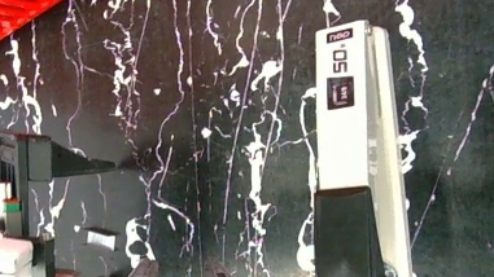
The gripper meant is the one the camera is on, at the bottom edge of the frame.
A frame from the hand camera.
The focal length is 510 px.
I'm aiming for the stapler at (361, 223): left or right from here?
right

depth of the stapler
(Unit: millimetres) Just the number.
221

